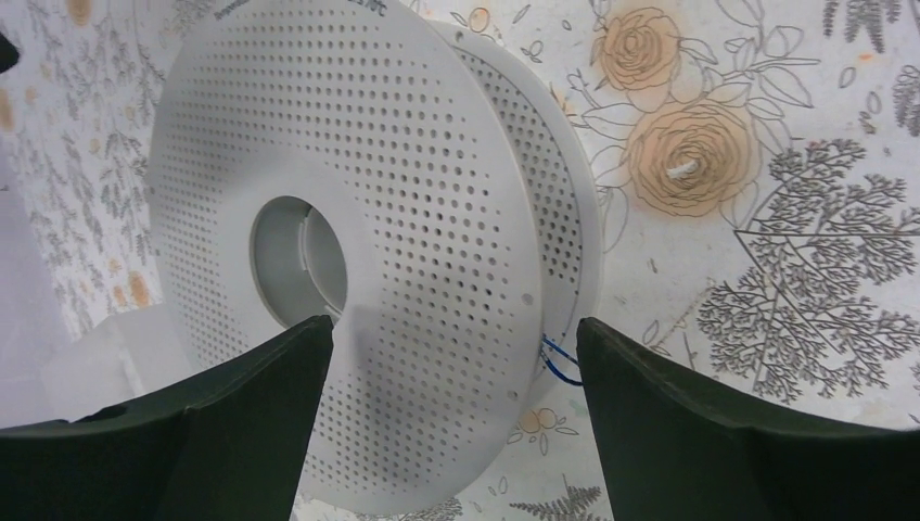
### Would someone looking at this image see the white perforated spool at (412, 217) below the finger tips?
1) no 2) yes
1) no

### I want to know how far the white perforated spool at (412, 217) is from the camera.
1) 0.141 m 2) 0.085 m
1) 0.141 m

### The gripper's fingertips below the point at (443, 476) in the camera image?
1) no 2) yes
1) no

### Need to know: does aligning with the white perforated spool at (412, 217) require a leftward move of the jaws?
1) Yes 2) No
1) Yes

